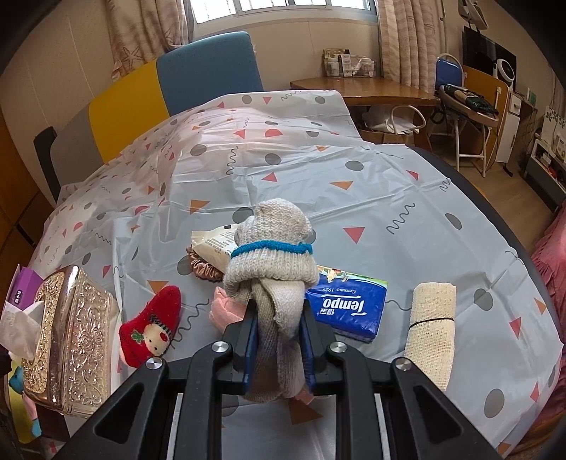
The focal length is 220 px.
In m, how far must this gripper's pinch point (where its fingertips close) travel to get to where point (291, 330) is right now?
0.04

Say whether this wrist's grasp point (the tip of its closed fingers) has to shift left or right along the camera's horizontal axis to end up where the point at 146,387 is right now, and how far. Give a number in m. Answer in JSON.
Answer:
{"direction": "left", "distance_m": 0.044}

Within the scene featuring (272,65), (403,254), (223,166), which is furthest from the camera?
(272,65)

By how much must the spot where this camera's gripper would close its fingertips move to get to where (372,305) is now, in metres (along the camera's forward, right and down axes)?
(0.033, 0.076, 0.012)

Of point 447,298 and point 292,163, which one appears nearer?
point 447,298

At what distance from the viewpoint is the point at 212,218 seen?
0.30 m

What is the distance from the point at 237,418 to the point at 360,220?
0.25m

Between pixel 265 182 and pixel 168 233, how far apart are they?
6.58 inches

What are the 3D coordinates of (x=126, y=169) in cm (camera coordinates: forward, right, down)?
(60.0, -53.9, -27.7)

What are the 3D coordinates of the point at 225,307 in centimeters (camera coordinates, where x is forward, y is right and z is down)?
(17.7, -4.5, 5.2)

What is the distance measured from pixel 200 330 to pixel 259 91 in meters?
0.83

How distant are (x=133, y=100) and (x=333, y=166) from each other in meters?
0.84

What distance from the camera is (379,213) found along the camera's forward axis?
256 millimetres

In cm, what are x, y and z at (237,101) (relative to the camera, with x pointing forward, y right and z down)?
(53.1, -12.0, -43.0)

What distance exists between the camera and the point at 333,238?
246 millimetres

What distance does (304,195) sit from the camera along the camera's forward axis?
0.979ft

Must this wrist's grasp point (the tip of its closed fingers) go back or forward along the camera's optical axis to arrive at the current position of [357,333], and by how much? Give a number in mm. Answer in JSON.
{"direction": "forward", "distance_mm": 28}

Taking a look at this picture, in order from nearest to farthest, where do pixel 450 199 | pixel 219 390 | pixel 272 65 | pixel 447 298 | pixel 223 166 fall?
pixel 219 390 < pixel 447 298 < pixel 450 199 < pixel 223 166 < pixel 272 65

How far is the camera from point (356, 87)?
2.095ft

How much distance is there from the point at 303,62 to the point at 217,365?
1252mm

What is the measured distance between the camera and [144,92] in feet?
1.85

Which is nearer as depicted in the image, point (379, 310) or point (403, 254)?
point (379, 310)

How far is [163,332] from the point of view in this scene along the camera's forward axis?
0.19 m

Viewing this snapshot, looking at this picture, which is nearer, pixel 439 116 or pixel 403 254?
pixel 403 254

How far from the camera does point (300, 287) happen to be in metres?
0.10

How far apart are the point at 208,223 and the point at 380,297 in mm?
241

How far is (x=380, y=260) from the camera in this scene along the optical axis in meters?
0.22
